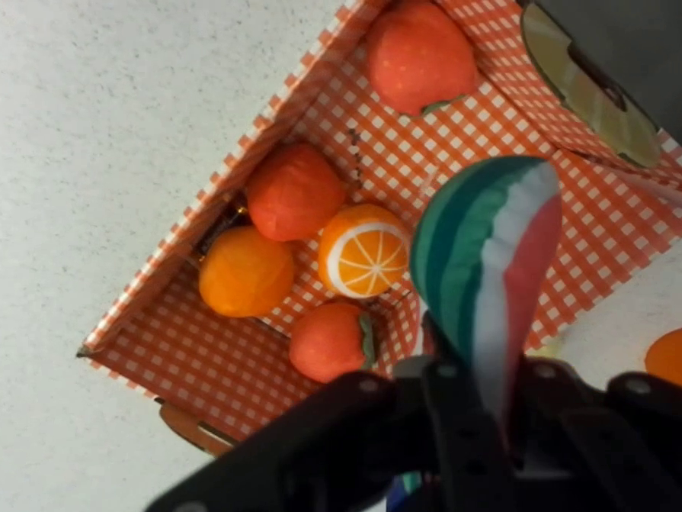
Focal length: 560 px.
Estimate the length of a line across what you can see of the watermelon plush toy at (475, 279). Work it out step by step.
Physical size: about 3.5 cm
Edges: (411, 262), (537, 297)
Size in the image = sqrt((537 - 411)^2 + (297 - 262)^2) = 131 px
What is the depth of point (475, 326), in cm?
13.4
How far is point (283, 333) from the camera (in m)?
0.388
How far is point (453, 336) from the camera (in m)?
0.139
